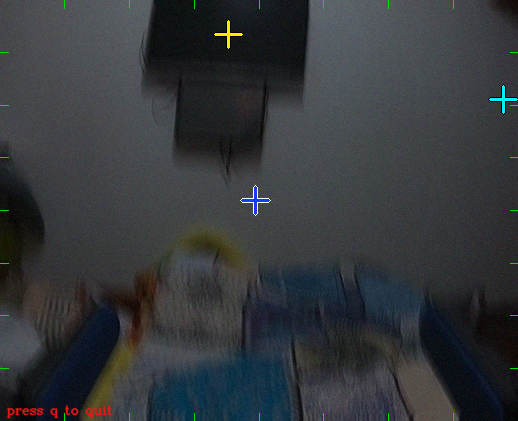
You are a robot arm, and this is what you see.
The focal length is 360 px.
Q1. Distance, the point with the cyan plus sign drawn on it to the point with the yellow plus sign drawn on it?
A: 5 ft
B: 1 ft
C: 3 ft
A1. A

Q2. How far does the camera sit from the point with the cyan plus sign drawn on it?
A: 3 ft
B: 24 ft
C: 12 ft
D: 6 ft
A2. D

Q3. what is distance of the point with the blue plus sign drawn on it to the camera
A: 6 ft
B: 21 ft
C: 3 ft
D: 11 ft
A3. A

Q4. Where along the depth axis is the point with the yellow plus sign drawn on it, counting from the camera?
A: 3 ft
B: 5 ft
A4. B

